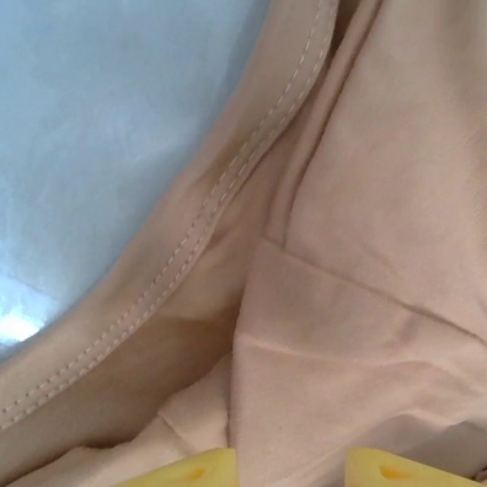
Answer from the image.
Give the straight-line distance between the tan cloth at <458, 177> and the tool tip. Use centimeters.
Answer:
8.4 cm from the fingertips.
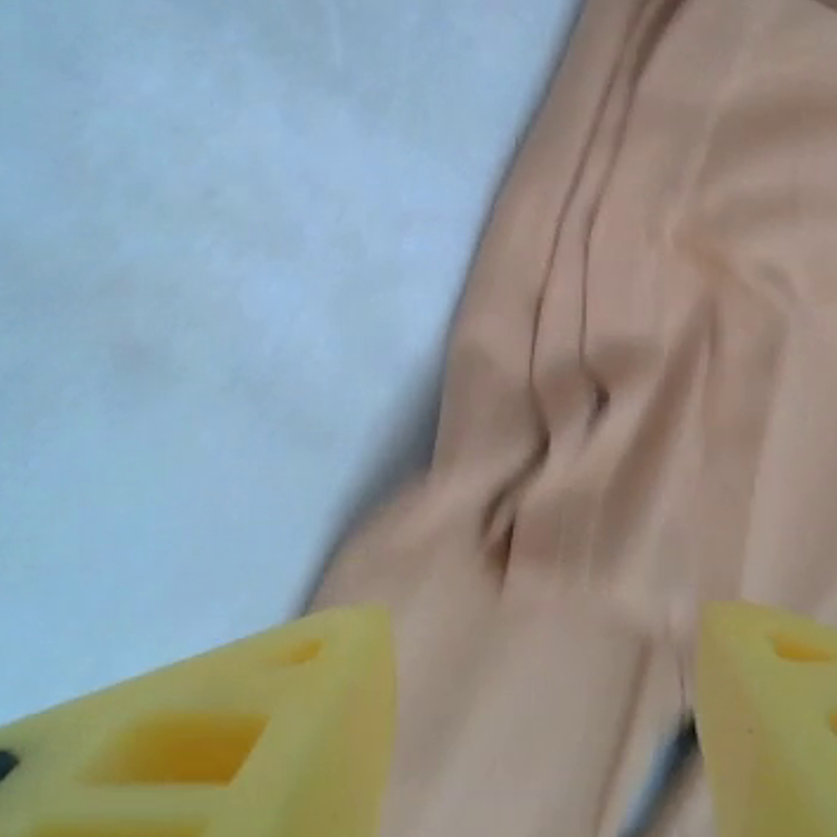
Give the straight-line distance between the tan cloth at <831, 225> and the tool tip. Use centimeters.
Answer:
16.0 cm from the fingertips.
